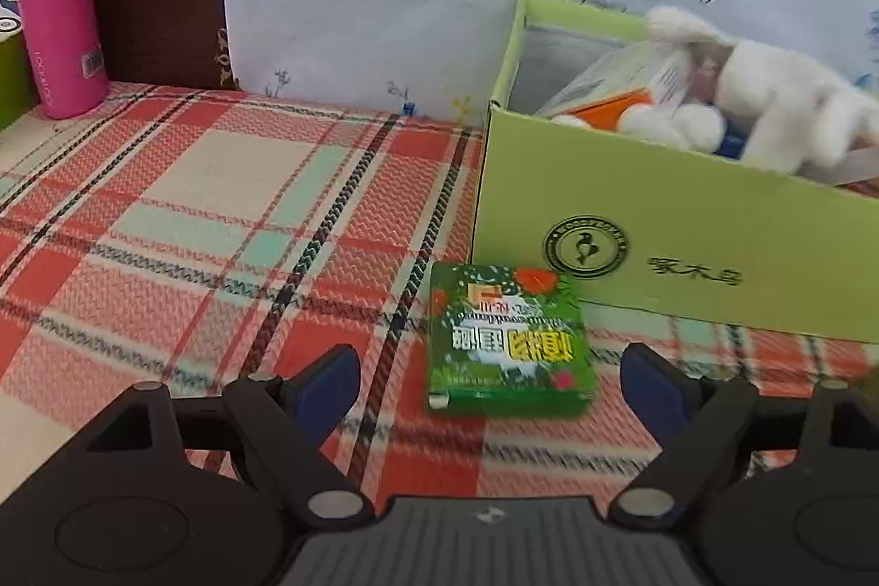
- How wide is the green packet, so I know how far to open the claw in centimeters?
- Approximately 6.0 centimetres.
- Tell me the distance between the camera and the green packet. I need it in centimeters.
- Approximately 19.5 centimetres.
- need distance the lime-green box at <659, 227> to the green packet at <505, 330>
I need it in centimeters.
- Approximately 7.3 centimetres.
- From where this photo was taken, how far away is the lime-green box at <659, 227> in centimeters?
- Approximately 20.3 centimetres.
